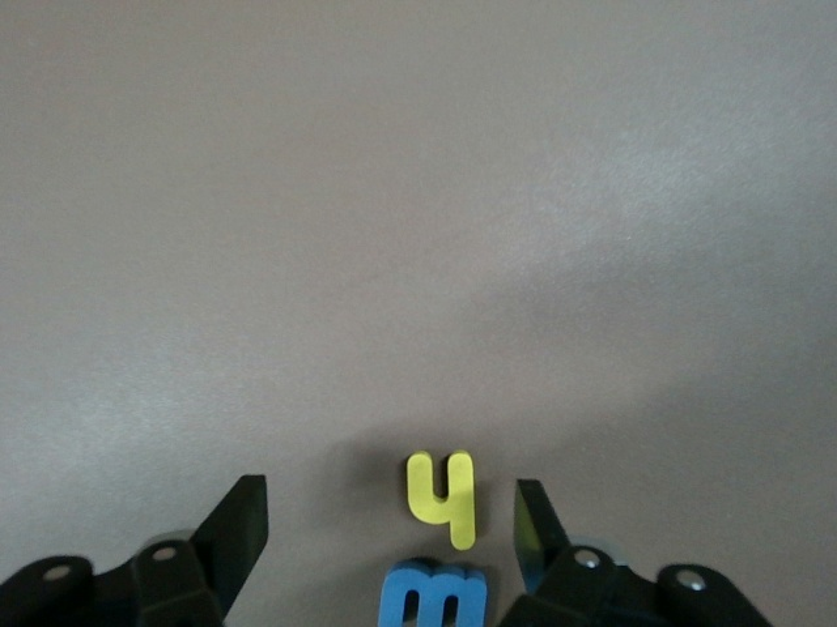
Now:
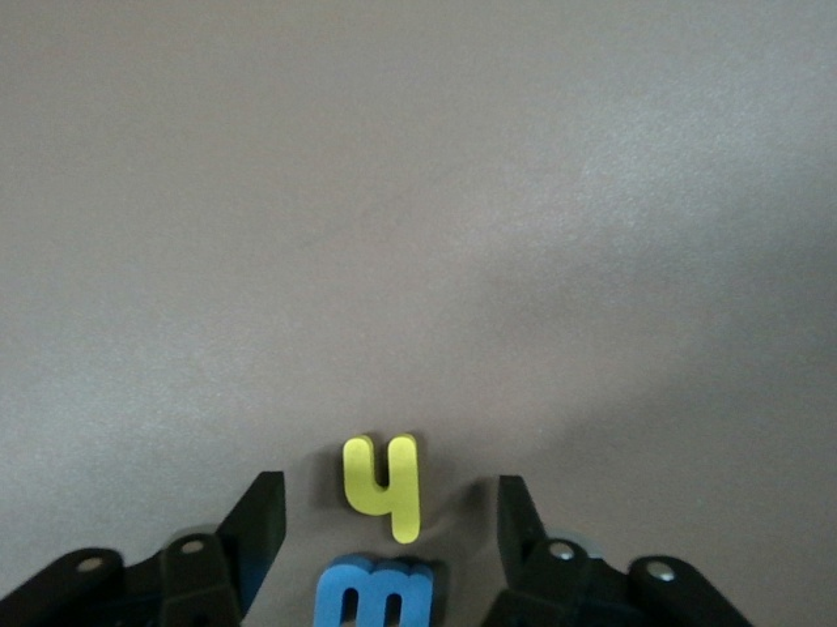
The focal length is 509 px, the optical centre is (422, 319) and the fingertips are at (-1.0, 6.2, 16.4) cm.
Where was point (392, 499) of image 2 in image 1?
[451, 509]
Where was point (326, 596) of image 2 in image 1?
[389, 597]
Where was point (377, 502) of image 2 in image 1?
[437, 512]
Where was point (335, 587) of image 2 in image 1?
[398, 589]
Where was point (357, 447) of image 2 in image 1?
[419, 462]
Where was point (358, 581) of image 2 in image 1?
[420, 584]
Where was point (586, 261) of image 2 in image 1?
[598, 280]
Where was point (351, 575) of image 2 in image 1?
[412, 578]
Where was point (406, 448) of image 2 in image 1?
[463, 463]
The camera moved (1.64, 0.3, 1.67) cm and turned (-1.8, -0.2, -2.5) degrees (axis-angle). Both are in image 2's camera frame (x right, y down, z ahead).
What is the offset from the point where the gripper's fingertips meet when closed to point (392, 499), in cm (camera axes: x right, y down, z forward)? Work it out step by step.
In image 1: (451, 509)
Lens distortion: small
With the camera's turn undone = (451, 509) rotated by (1.8, 0.2, 2.5) degrees = (445, 492)
Parallax in x = 445 - 392 = 53 px
Pixels from centre = 445 - 422 = 23 px
Depth = (focal length * move right - pixels from centre * move ahead) / parallax = (509 * 1.64 - 23 * 1.67) / 53 = (834.76 - 38.41) / 53 = 796.35 / 53 = 15.0 cm
Right of the camera = (x - centre x) * depth / focal length = (392 - 422) * 15.0 / 509 = -0.9 cm
Down from the camera = (y - centre y) * depth / focal length = (499 - 319) * 15.0 / 509 = 5.3 cm
From the fingertips = (right, down, depth) - fingertips = (-0.9, 5.3, 15.0) - (-1.0, 6.2, 16.4) = (0.1, -0.9, -1.4) cm
Between the fingers? yes
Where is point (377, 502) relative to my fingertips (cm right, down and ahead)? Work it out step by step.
In image 1: (437, 512)
Lens distortion: small
With the camera's turn undone = (437, 512) rotated by (1.8, 0.2, 2.5) degrees = (431, 494)
Parallax in x = 431 - 377 = 54 px
Pixels from centre = 431 - 422 = 9 px
Depth = (focal length * move right - pixels from centre * move ahead) / parallax = (509 * 1.64 - 9 * 1.67) / 54 = (834.76 - 15.03) / 54 = 819.73 / 54 = 15.2 cm
Right of the camera = (x - centre x) * depth / focal length = (377 - 422) * 15.2 / 509 = -1.3 cm
Down from the camera = (y - centre y) * depth / focal length = (502 - 319) * 15.2 / 509 = 5.5 cm
From the fingertips = (right, down, depth) - fingertips = (-1.3, 5.5, 15.2) - (-1.0, 6.2, 16.4) = (-0.3, -0.7, -1.2) cm
Between the fingers? yes
